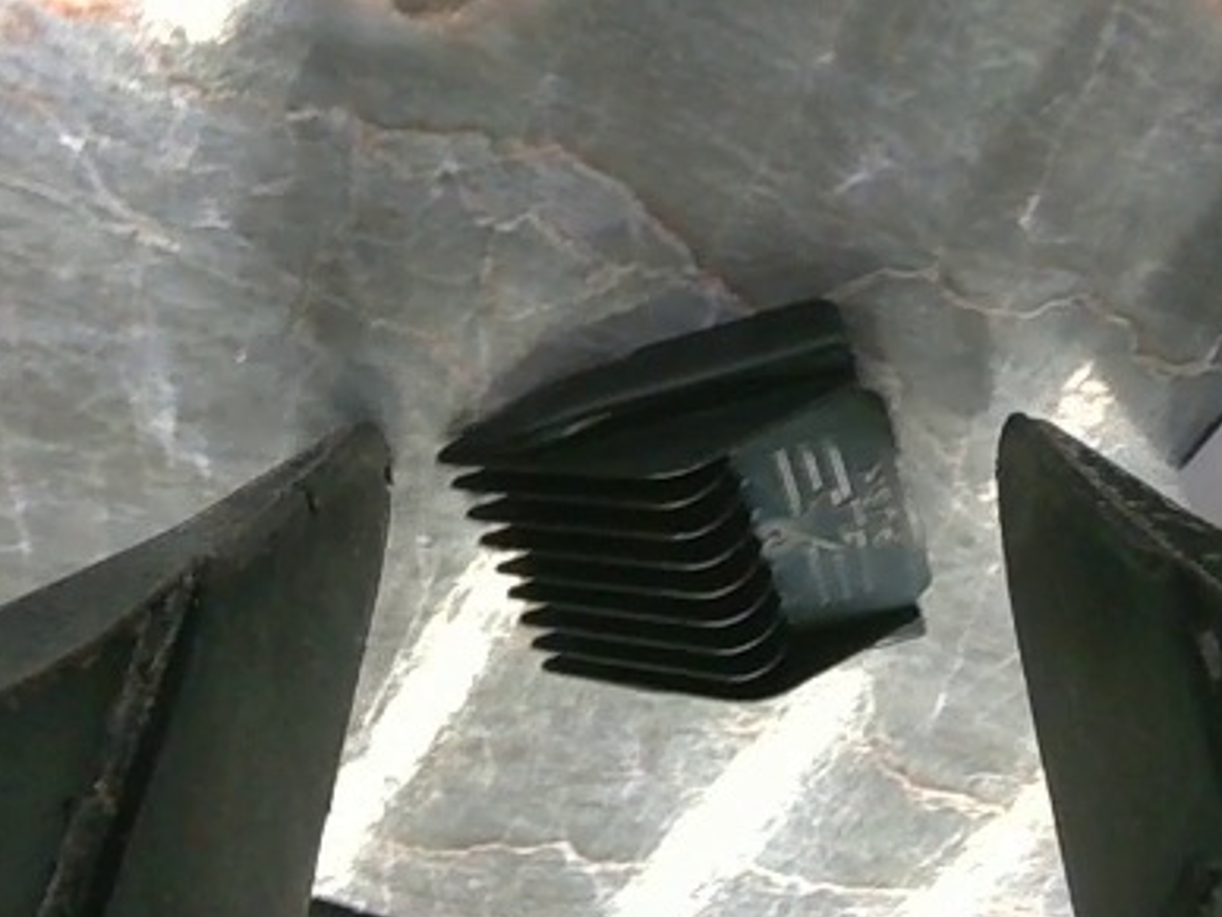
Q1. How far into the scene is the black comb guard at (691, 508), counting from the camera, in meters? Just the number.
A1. 0.138

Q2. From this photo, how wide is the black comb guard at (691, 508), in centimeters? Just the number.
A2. 5.0

